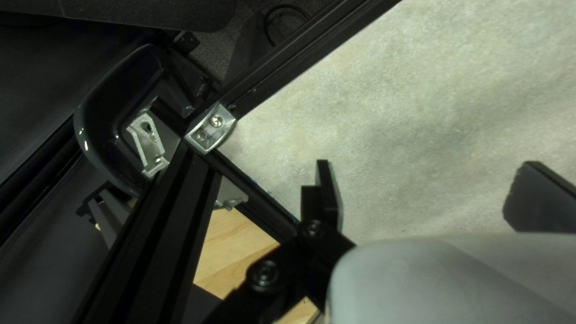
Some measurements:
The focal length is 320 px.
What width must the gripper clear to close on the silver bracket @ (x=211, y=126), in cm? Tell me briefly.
A grasp on the silver bracket @ (x=211, y=126) requires a jaw opening of about 2.3 cm.
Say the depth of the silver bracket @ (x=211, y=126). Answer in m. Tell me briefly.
The distance from the camera to the silver bracket @ (x=211, y=126) is 0.226 m.
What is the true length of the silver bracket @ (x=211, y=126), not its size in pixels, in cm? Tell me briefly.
Lengthwise, the silver bracket @ (x=211, y=126) comes in at around 3.4 cm.
